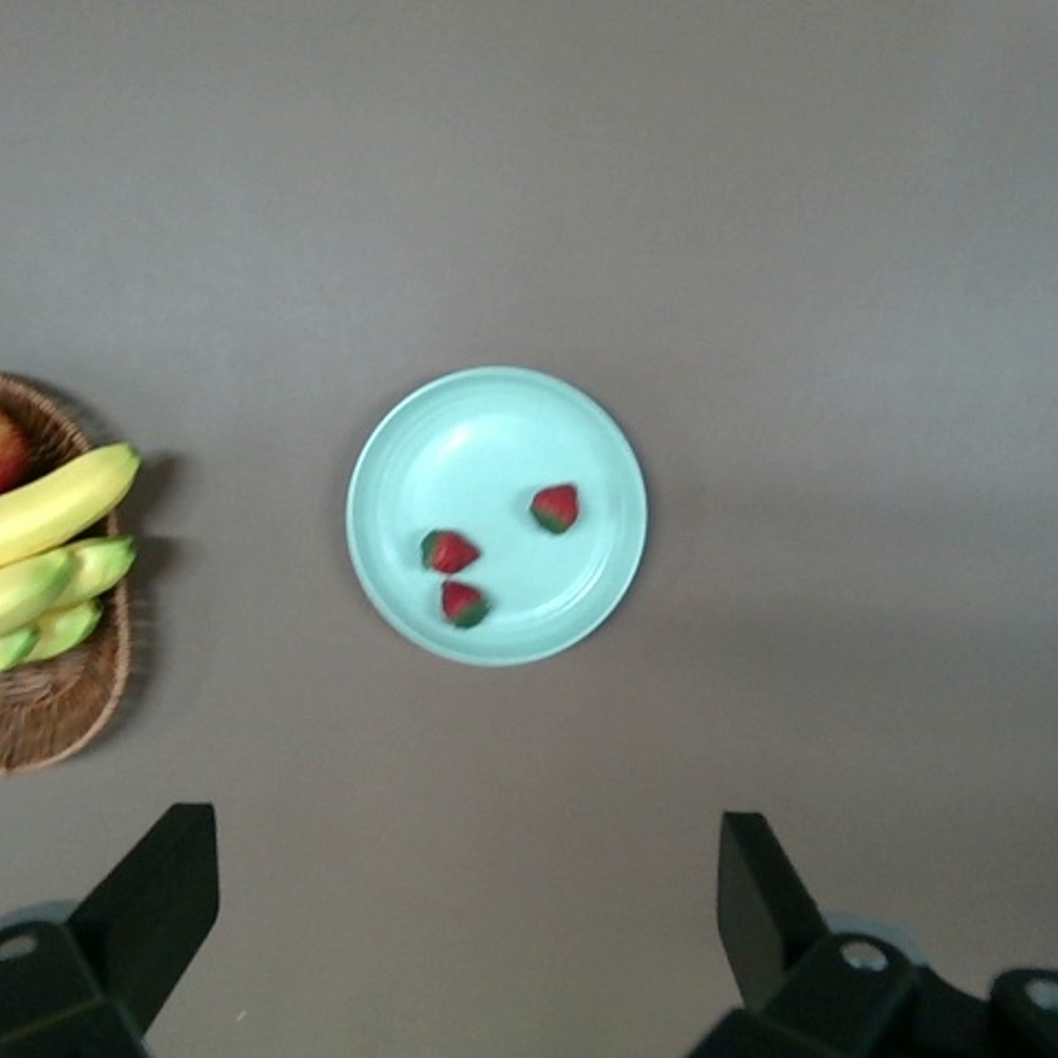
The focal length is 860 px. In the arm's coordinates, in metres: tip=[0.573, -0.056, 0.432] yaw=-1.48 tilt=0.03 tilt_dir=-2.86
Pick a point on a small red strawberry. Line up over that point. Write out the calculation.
Small red strawberry: pixel (450, 552)
Going straight down, the gripper lands at: (504, 553)
Error right in the picture: about -0.036 m
Error up in the picture: about 0.004 m
Picture right, in the arm's axes = (cos(yaw), sin(yaw)) = (cos(-1.48), sin(-1.48)) = (0.091, -0.996)
Picture up, in the arm's axes = (-sin(yaw), cos(yaw)) = (0.996, 0.091)
Move = error right * picture right + error up * picture up = -0.036 * (0.091, -0.996) + 0.004 * (0.996, 0.091) = (0.001, 0.036) m
Goal = tip + move = (0.573, -0.056) + (0.001, 0.036) = (0.574, -0.020) m
Length of the move = sqrt(0.001^2 + 0.036^2) = 0.036 m
Lined up to begin with (within 0.02 m)? 0.036 >= 0.02, so no
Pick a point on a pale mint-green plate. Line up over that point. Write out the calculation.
Pale mint-green plate: pixel (459, 457)
Going straight down, the gripper lands at: (504, 553)
Error right in the picture: about -0.029 m
Error up in the picture: about 0.067 m
Picture right, in the arm's axes = (cos(yaw), sin(yaw)) = (cos(-1.48), sin(-1.48)) = (0.091, -0.996)
Picture up, in the arm's axes = (-sin(yaw), cos(yaw)) = (0.996, 0.091)
Move = error right * picture right + error up * picture up = -0.029 * (0.091, -0.996) + 0.067 * (0.996, 0.091) = (0.064, 0.035) m
Goal = tip + move = (0.573, -0.056) + (0.064, 0.035) = (0.637, -0.021) m
Length of the move = sqrt(0.064^2 + 0.035^2) = 0.073 m
Lined up to begin with (within 0.02 m)? 0.073 >= 0.02, so no
